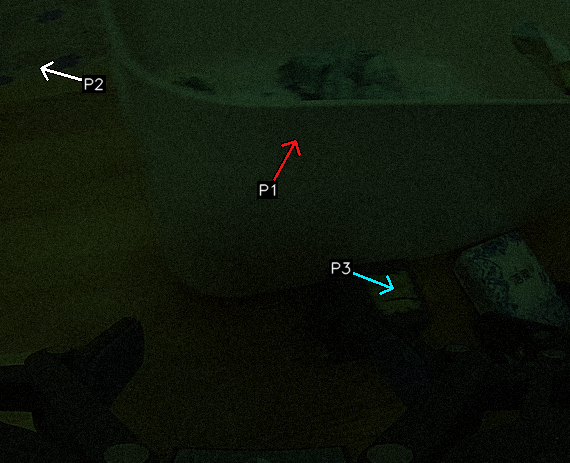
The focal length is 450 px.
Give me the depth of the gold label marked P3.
18.4 cm
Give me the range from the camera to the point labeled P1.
11.5 cm
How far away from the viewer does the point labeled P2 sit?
29.8 cm
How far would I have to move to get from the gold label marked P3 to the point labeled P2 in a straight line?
30.3 cm
